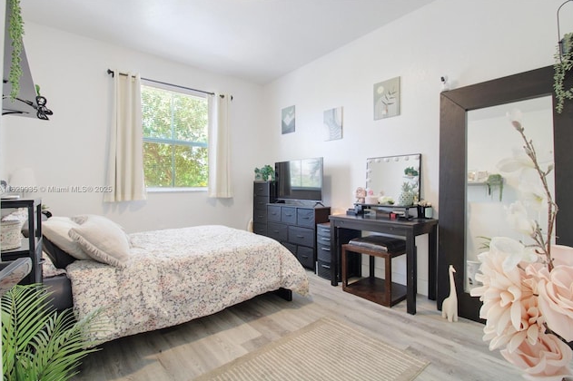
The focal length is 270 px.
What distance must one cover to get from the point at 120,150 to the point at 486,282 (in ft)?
13.1

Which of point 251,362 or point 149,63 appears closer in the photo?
point 251,362

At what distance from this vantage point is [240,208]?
4.77 metres

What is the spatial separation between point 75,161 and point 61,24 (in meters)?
1.56

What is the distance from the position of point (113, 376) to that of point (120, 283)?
1.73 ft

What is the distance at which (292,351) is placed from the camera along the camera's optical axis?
1.87 metres

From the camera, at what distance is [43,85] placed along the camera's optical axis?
122 inches

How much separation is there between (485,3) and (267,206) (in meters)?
3.42

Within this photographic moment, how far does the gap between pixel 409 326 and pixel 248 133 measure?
149 inches

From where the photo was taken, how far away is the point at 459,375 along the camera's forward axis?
5.31ft

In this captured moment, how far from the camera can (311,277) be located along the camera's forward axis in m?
3.43

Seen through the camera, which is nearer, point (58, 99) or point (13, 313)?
point (13, 313)

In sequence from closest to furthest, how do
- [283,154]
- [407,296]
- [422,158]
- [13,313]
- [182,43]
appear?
[13,313], [407,296], [422,158], [182,43], [283,154]

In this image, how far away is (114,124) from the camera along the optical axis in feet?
11.5

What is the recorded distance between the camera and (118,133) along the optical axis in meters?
3.51

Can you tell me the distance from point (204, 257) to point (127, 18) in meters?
2.79

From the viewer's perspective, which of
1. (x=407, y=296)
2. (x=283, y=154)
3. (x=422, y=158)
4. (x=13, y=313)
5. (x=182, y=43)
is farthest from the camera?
(x=283, y=154)

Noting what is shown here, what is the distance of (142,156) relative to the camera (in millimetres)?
3678

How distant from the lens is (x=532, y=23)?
218 cm

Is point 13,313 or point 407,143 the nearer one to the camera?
point 13,313

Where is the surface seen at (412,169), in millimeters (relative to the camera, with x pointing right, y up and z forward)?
(1358, 230, 2930)

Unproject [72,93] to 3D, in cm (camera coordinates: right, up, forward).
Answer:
(-260, 117, 329)

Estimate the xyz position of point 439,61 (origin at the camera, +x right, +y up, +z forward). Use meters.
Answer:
(1.54, 1.30, 2.73)
